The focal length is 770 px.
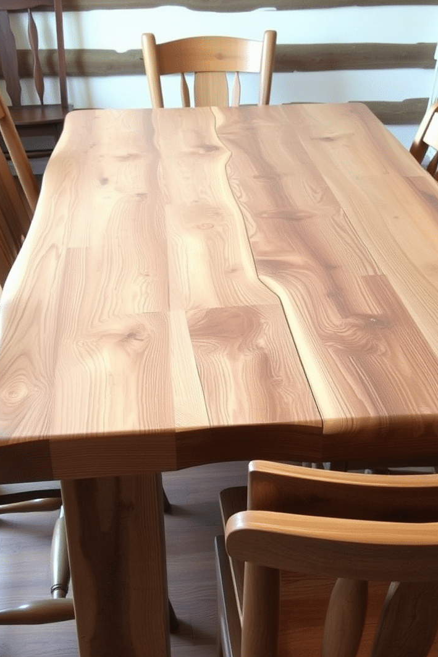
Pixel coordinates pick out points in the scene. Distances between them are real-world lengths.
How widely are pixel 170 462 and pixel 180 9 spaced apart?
310 centimetres

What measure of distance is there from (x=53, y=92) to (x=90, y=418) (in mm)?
3084

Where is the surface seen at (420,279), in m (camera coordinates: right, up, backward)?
(0.33, 0.08, -1.26)

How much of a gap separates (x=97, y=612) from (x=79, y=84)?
299cm

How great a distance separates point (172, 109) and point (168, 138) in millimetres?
283

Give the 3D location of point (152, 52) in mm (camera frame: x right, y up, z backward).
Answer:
(-226, 932, -2602)

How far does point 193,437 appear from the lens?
0.91 m

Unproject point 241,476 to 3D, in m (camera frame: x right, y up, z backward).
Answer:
(0.06, -0.38, -1.97)

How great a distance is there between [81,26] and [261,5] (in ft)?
2.75

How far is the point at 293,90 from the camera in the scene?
3.74m

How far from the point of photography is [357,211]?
153 centimetres

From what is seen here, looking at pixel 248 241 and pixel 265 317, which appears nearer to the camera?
pixel 265 317

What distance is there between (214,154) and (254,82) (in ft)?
6.58

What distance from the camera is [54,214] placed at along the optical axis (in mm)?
1542

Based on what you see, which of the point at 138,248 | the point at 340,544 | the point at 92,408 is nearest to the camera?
the point at 340,544

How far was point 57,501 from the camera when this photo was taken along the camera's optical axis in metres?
1.66

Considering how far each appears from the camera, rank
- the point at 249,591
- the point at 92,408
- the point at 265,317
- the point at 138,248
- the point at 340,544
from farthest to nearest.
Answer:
1. the point at 138,248
2. the point at 265,317
3. the point at 92,408
4. the point at 249,591
5. the point at 340,544

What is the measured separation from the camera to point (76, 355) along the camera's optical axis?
1.06 metres

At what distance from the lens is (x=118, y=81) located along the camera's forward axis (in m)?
3.69

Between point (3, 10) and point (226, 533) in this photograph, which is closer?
point (226, 533)

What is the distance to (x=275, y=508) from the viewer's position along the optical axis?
0.73 m

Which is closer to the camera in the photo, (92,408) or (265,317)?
(92,408)

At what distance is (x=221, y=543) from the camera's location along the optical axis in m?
1.22
